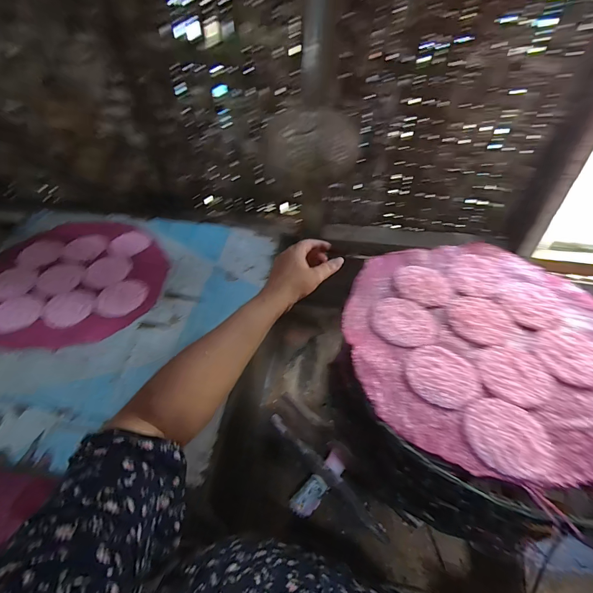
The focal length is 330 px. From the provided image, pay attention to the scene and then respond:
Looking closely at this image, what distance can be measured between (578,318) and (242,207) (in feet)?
2.56

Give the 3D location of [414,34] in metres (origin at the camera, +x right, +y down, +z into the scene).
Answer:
(0.221, -0.489, 0.616)

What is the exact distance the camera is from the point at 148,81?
738 mm

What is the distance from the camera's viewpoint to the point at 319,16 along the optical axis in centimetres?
47.8

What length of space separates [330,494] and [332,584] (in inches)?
11.76

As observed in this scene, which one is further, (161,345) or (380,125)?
(380,125)

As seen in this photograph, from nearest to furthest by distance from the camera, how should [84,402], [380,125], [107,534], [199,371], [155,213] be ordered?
[107,534] → [199,371] → [84,402] → [380,125] → [155,213]

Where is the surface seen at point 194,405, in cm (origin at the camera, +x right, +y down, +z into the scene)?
(-10.4, 11.1, 33.8)

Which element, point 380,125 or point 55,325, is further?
point 380,125

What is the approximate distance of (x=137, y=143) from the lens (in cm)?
83.1

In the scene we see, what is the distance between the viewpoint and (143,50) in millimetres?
695

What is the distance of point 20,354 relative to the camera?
1.652 feet

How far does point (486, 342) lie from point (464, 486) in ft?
0.61

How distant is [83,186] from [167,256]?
0.51 meters

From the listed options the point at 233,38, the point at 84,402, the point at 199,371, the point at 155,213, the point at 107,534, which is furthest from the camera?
the point at 155,213

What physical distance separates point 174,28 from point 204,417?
0.71 m

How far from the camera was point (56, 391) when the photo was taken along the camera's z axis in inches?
18.00

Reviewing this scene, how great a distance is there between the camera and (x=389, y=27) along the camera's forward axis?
2.005ft

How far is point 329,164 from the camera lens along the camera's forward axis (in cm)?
61.5

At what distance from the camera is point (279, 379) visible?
0.76m

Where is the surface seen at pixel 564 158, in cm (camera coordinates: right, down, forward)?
(54.3, -28.0, 66.9)

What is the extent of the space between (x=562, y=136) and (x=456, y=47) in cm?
28.0
